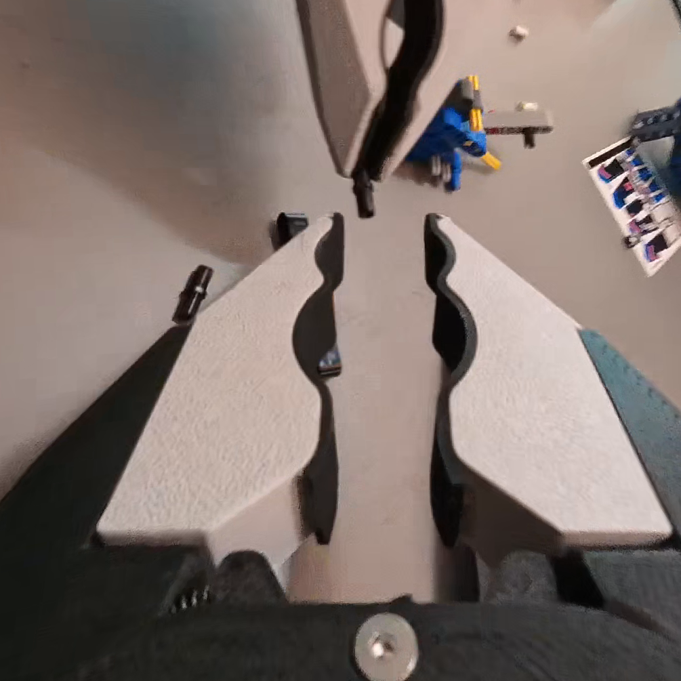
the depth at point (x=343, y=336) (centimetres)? 18.3 cm.
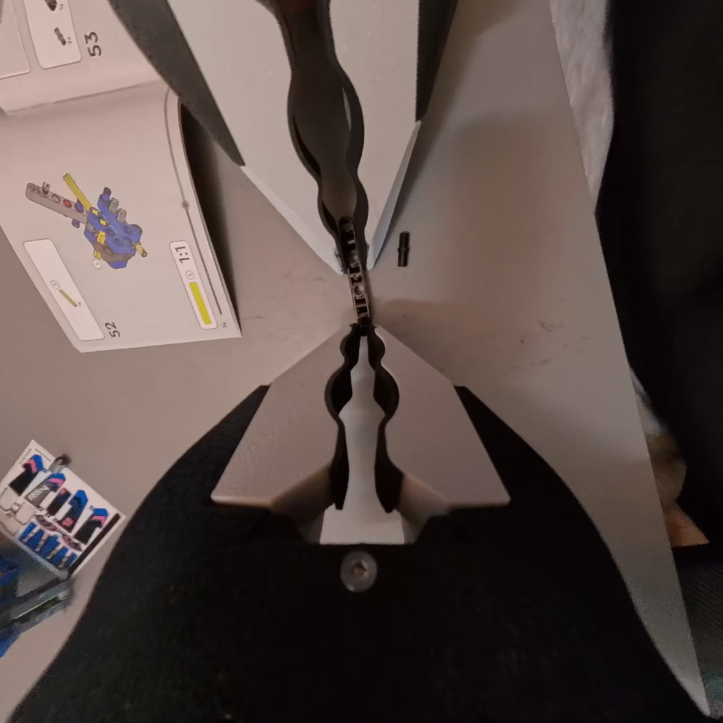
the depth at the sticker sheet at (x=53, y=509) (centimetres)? 21.3 cm.
